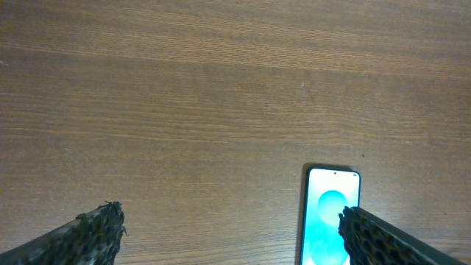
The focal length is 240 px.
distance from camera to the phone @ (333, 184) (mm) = 323
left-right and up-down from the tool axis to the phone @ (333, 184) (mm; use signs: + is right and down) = (132, 132)
